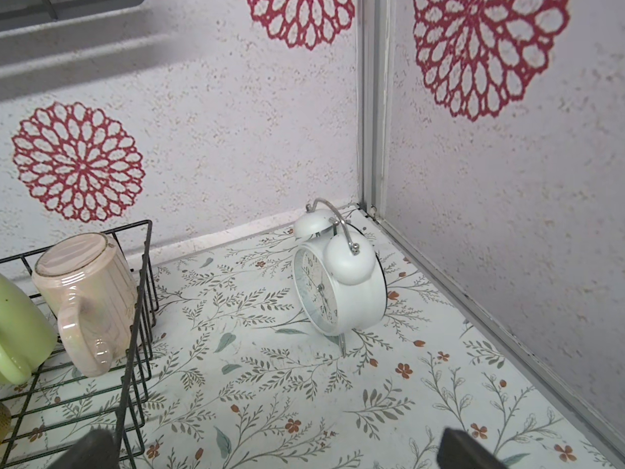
In which direction, left or right, would the pink mug near (82, 273) travel across the frame if it were taken away from the middle? -> left
Suppose a gust pushed the pale yellow-green handled mug near (1, 332) leftward in the camera's view. Would that bring it nearer to the clock side to side? -> no
After rotating the picture half a turn, is the clock on the right or left of the pale yellow-green handled mug near (1, 332)? -> left
To set a sponge in the same half of the image as the pink mug near (82, 273), should the robot put it in the right or left half? -> left
